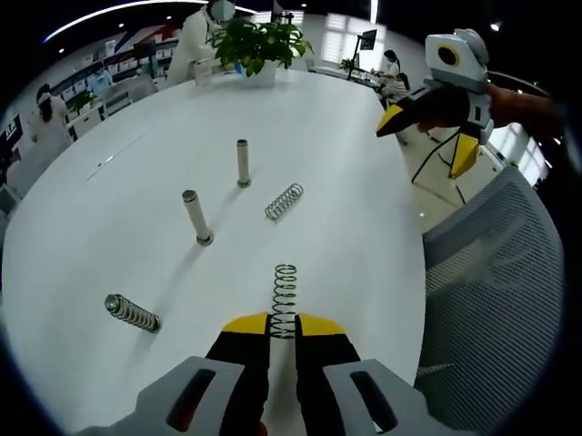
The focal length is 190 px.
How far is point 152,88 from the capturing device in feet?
4.510

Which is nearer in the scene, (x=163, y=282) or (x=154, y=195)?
(x=163, y=282)

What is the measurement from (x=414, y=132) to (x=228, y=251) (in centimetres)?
468.9

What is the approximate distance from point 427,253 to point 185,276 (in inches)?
10.89

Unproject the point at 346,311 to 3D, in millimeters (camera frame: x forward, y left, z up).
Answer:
(144, -50, -70)

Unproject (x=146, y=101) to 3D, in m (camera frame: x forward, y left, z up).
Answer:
(0.586, 0.664, 0.599)

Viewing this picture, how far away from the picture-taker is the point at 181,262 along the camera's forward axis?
0.508ft

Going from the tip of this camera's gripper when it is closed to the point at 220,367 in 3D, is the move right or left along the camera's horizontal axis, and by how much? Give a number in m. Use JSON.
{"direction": "left", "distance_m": 0.027}

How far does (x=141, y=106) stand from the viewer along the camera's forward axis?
1.722 feet

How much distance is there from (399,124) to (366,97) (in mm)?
884

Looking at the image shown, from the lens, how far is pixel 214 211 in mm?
196

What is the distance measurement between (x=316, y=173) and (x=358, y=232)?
105mm

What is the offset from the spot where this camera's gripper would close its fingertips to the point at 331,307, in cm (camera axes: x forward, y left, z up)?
(2.9, -3.4, -0.8)

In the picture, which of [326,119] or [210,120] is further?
[326,119]

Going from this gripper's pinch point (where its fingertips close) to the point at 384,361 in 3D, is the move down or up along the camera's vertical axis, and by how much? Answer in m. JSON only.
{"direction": "down", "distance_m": 0.053}

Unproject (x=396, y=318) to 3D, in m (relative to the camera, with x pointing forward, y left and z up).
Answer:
(0.139, -0.101, -0.083)

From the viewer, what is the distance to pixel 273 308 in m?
0.138

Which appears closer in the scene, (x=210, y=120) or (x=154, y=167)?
(x=154, y=167)

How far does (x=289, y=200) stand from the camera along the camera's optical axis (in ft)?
0.698

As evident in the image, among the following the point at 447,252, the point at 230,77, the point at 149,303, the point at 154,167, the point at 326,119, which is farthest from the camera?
the point at 230,77

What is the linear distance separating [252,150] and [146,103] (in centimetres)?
77.0

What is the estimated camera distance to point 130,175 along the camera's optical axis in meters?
0.227

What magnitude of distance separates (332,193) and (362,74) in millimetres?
3277

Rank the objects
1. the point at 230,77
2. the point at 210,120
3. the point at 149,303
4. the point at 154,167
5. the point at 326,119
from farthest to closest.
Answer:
the point at 230,77 > the point at 326,119 > the point at 210,120 > the point at 154,167 > the point at 149,303

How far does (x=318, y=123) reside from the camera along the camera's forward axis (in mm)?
386

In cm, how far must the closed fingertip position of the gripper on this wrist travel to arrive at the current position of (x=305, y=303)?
3.2

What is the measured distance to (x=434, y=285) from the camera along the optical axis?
0.612 feet
